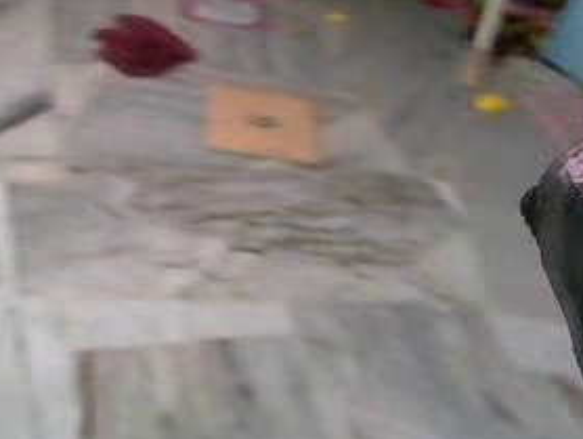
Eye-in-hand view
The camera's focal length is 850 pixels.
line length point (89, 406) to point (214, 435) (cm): 15.6
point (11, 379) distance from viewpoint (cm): 102.1
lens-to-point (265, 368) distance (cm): 114.0
